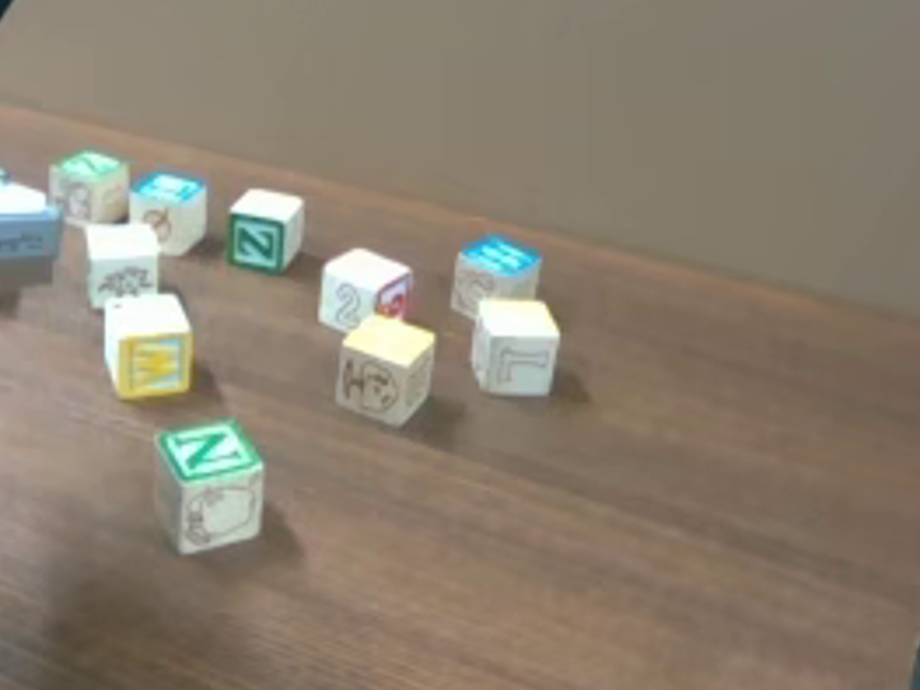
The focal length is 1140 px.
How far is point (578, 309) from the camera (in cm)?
56.2
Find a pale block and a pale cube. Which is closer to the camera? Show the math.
Pale block: at (211, 467), depth ≈ 37.3 cm
Pale cube: at (390, 345), depth ≈ 45.9 cm
Compare the depths: 37.3 < 45.9
Answer: pale block
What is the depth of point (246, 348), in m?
0.50
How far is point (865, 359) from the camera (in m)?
0.54
